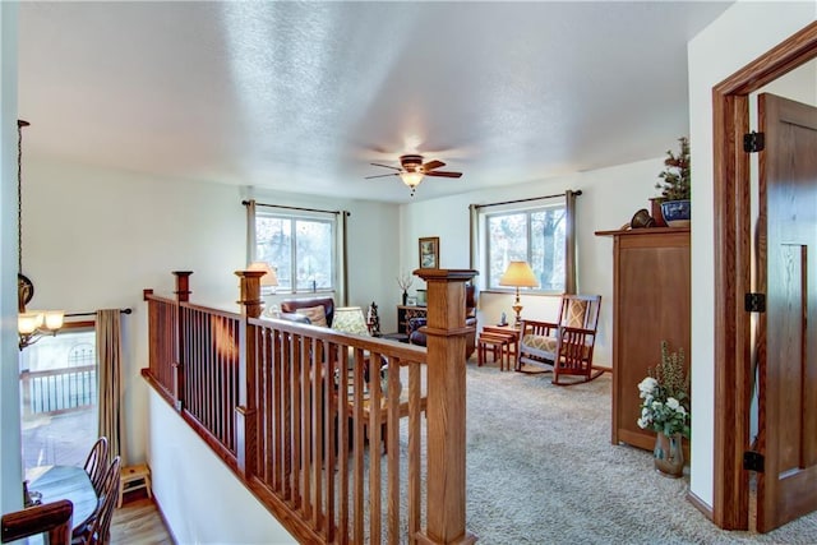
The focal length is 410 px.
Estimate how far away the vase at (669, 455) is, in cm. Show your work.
Endpoints: (669, 435), (669, 476)
Real span ≈ 23.6 cm
Span in pixels = 476 − 435 = 41 px
Depth = focal length × real span ÷ span in pixels = 410 × 23.6 ÷ 41 = 236.0 cm
